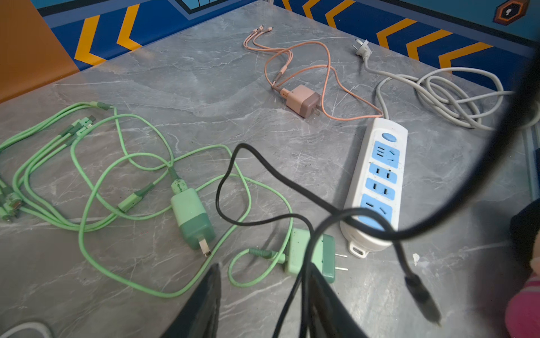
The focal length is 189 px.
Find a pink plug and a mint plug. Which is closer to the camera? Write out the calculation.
Pink plug: pixel (300, 101), depth ≈ 30.9 cm
Mint plug: pixel (296, 248), depth ≈ 18.6 cm
Compare the depths: 18.6 < 30.9
Answer: mint plug
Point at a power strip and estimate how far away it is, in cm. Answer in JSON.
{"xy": [377, 187], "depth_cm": 22.7}
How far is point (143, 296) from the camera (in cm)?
17.7
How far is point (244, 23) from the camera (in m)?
0.51
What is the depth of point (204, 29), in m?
0.47
